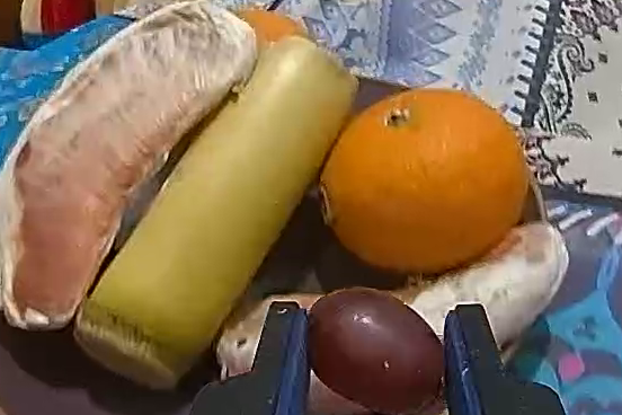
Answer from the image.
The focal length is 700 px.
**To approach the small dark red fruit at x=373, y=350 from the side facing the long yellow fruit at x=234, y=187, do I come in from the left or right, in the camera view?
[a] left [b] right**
[a]

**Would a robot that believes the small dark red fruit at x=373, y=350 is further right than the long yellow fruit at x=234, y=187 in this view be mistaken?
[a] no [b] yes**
[a]

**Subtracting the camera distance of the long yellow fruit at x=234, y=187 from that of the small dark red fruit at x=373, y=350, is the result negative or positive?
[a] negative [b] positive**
[a]

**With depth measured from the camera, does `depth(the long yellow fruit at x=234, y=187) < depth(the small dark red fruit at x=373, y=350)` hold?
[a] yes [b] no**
[b]

